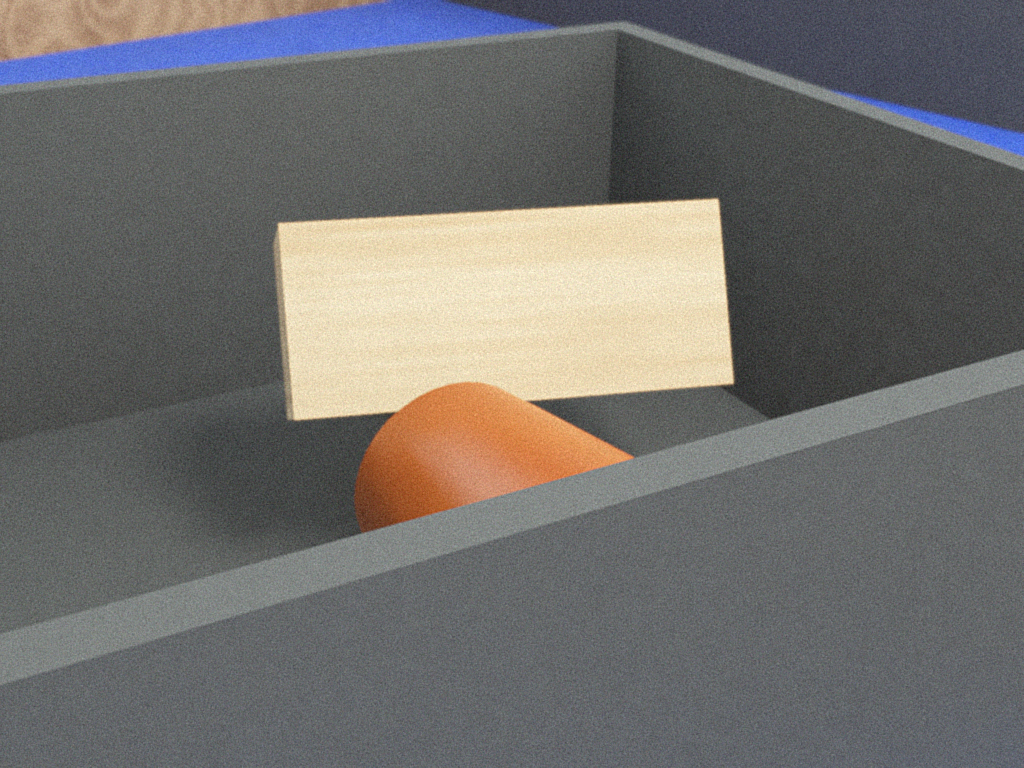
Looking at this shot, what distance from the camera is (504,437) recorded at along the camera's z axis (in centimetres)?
32.7

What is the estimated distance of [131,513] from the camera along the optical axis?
42.9 cm

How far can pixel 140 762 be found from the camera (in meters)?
0.188

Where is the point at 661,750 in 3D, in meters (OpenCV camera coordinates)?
(0.026, 0.065, 0.244)

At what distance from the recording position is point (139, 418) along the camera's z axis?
485 mm

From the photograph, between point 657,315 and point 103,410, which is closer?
point 657,315

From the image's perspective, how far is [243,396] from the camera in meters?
0.502

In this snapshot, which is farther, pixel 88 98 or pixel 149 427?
pixel 149 427

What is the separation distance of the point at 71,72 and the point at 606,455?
0.730 meters

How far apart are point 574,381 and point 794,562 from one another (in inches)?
5.66

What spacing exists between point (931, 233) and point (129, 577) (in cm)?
25.5

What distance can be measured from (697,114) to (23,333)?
24.4cm

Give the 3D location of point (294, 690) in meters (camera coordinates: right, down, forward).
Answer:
(-0.031, 0.043, 0.196)

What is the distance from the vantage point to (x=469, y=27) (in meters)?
1.092

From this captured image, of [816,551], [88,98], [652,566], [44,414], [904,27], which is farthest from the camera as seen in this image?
[904,27]

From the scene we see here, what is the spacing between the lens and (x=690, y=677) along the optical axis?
24.0 centimetres

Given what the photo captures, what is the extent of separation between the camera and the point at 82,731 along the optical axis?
0.181 metres
